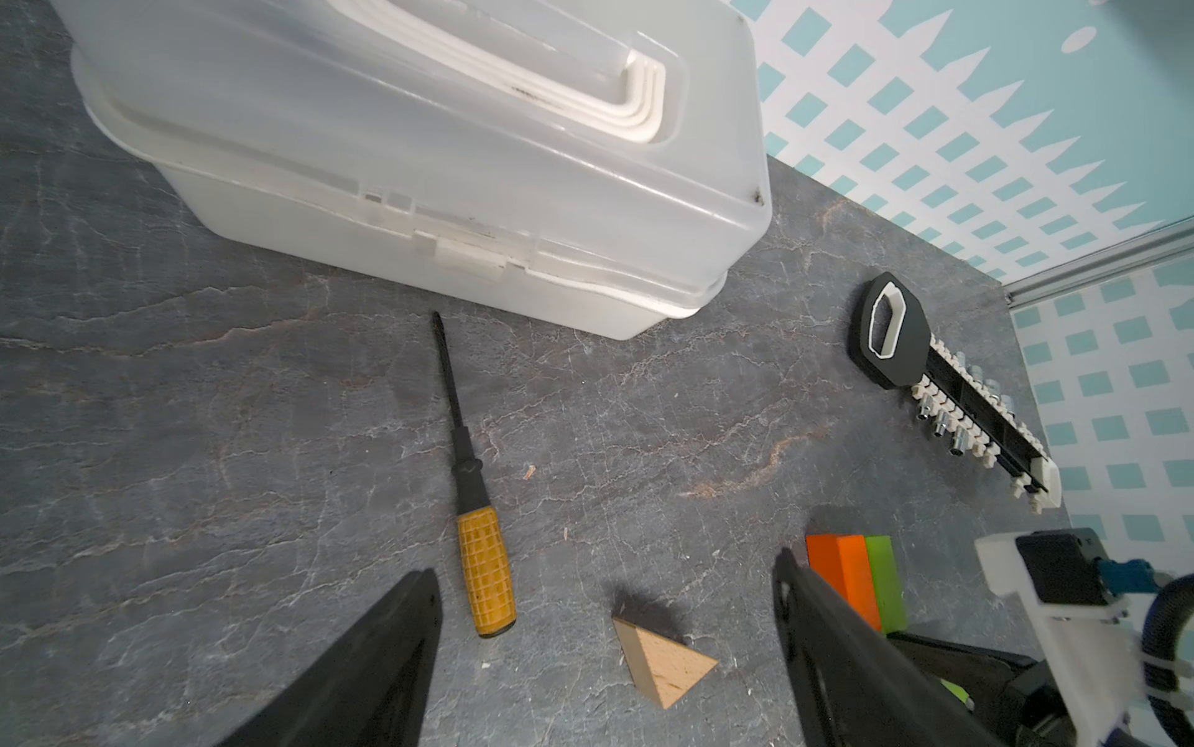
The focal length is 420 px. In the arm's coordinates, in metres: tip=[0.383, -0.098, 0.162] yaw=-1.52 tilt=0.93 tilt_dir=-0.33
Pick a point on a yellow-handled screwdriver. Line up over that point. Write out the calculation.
Yellow-handled screwdriver: at (485, 569)
Where the gripper would land: (484, 566)
Gap right in the picture ≈ 0.000 m
Gap up in the picture ≈ -0.001 m
Picture right, in the arm's axes = (cos(yaw), sin(yaw)) = (cos(-1.52), sin(-1.52)) = (0.051, -0.999)
Picture up, in the arm's axes = (-sin(yaw), cos(yaw)) = (0.999, 0.051)
Move = gap right · picture right + gap up · picture up = 0.000 · (0.051, -0.999) + (-0.001) · (0.999, 0.051) = (-0.001, 0.000) m
Goal = tip + move = (0.383, -0.098) + (-0.001, 0.000) = (0.382, -0.098) m
Distance to move = √((-0.001)² + 0.000²) = 0.001 m
Lined up before moving (within 0.02 m)? 0.001 < 0.02, so yes
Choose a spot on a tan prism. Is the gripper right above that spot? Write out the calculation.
Tan prism: at (663, 658)
Where the gripper would land: (484, 566)
Gap right in the picture ≈ 0.096 m
Gap up in the picture ≈ -0.044 m
Picture right, in the arm's axes = (cos(yaw), sin(yaw)) = (cos(-1.52), sin(-1.52)) = (0.051, -0.999)
Picture up, in the arm's axes = (-sin(yaw), cos(yaw)) = (0.999, 0.051)
Move = gap right · picture right + gap up · picture up = 0.096 · (0.051, -0.999) + (-0.044) · (0.999, 0.051) = (-0.039, -0.098) m
Goal = tip + move = (0.383, -0.098) + (-0.039, -0.098) = (0.344, -0.196) m
Distance to move = √((-0.039)² + (-0.098)²) = 0.105 m
Lined up (within 0.02 m)? 0.105 ≥ 0.02, so no
